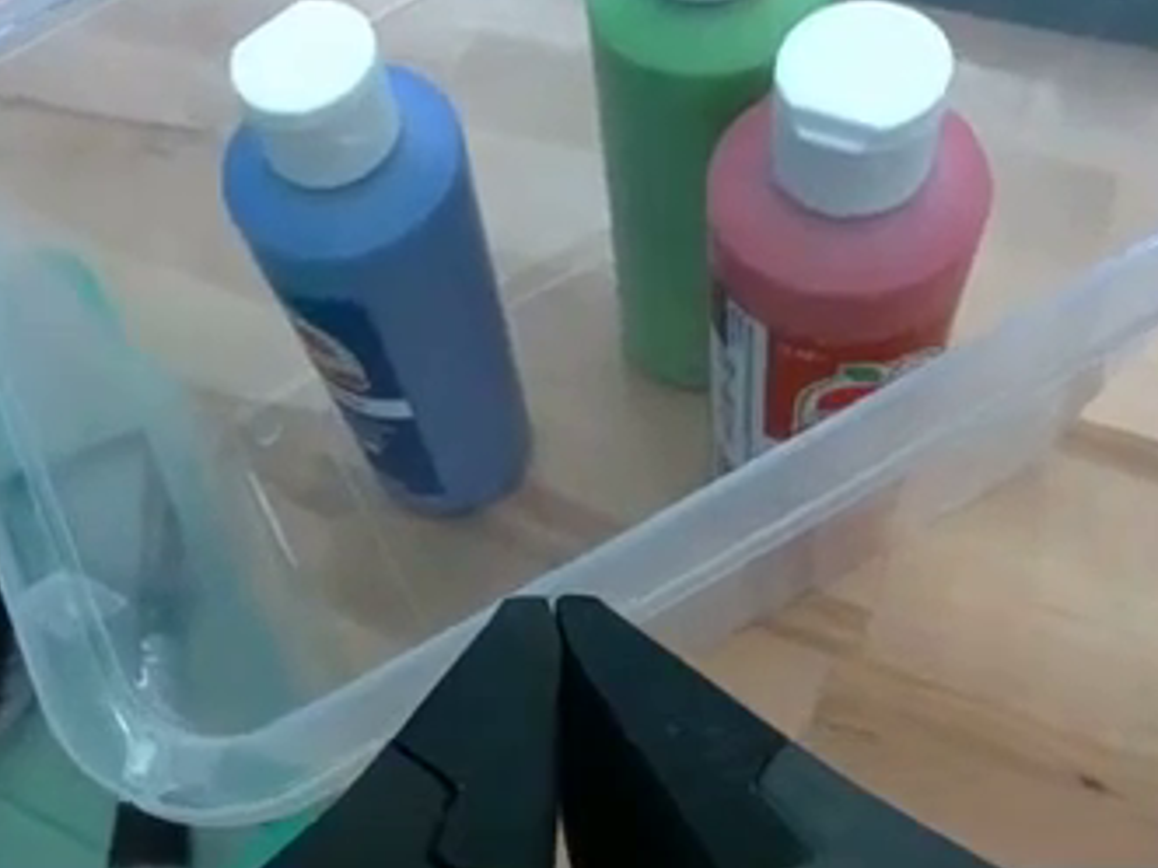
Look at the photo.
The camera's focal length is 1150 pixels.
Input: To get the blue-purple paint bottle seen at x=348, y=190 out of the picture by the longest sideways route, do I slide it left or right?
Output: right
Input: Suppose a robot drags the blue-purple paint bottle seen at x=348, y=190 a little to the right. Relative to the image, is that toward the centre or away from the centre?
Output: toward the centre
